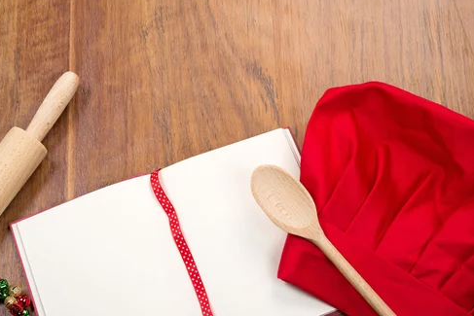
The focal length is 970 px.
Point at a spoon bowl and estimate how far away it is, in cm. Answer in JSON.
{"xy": [285, 201], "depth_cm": 95.6}
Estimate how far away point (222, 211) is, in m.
0.982
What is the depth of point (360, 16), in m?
1.079
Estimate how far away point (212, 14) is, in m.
1.082
